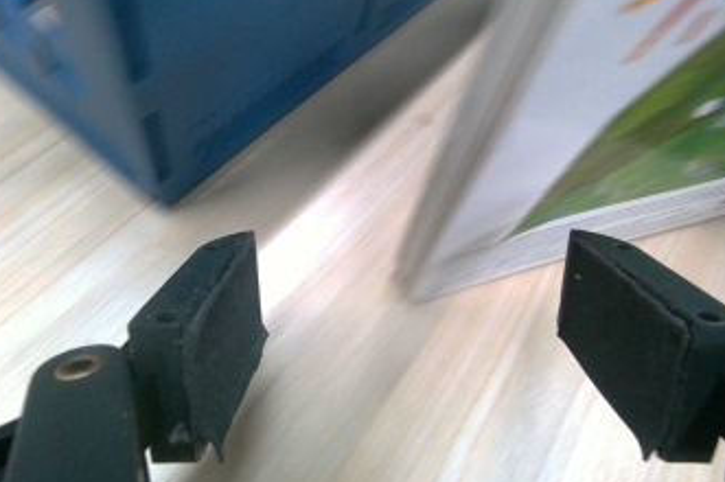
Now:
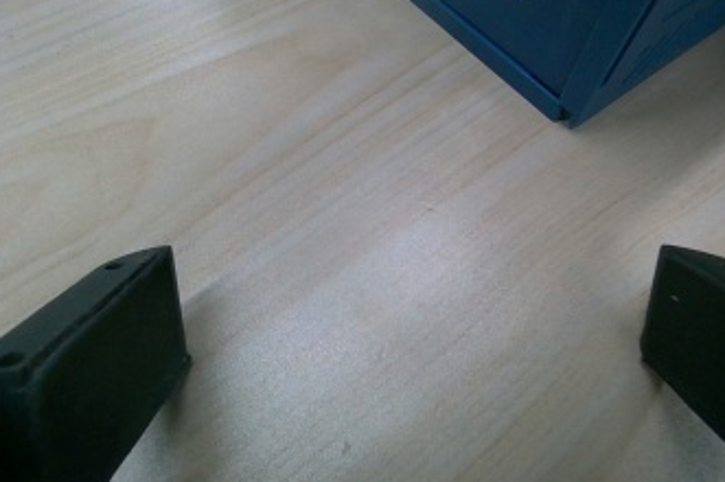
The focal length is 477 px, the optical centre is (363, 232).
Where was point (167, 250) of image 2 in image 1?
on the gripper
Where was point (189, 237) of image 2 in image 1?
out of view
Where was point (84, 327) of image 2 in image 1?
on the gripper
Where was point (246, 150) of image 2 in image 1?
out of view
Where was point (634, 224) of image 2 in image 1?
hidden
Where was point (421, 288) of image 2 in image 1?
out of view
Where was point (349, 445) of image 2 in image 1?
out of view
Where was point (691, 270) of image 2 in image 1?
on the gripper
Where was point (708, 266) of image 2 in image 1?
on the gripper
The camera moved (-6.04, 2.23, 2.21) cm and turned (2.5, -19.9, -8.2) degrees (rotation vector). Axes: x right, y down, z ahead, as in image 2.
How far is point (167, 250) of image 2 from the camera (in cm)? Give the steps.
In image 1: it moves with the camera, so can't triangulate
Depth ≈ 8.1 cm
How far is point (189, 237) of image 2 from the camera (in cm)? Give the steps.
In image 1: out of view, so can't triangulate
Depth ≈ 11.1 cm
